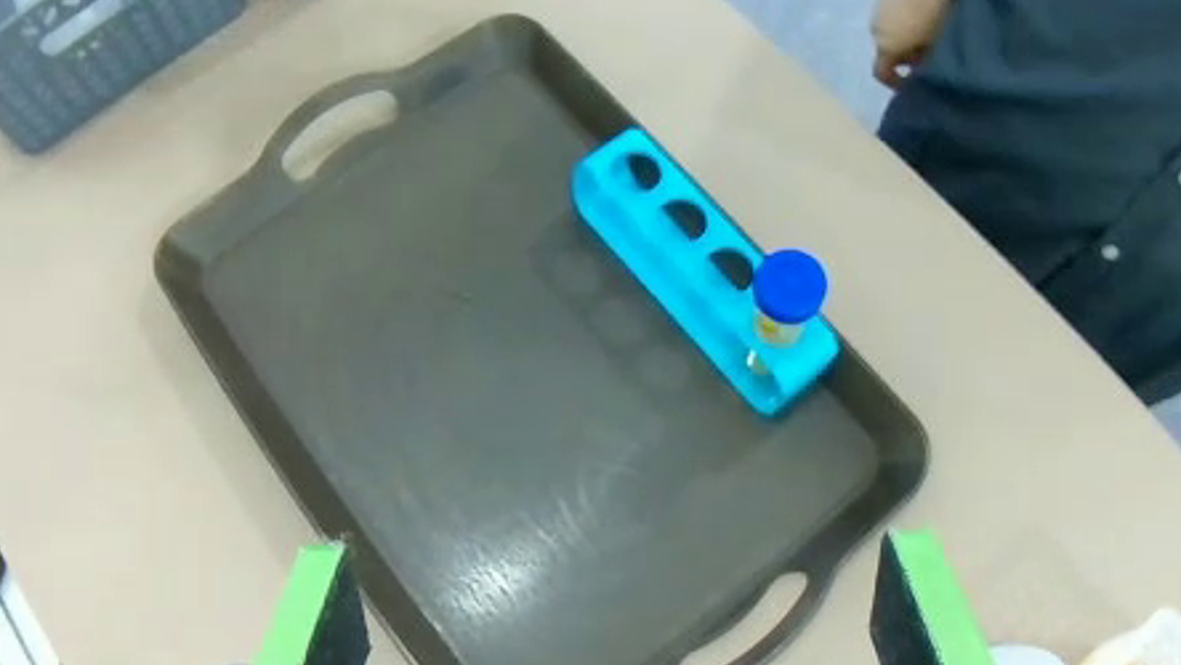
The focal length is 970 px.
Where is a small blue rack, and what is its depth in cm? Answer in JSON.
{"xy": [642, 203], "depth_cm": 51.5}
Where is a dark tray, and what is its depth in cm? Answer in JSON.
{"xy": [559, 501], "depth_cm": 50.9}
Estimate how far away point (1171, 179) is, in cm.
53.8
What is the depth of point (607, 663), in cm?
47.6
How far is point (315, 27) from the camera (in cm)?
64.3
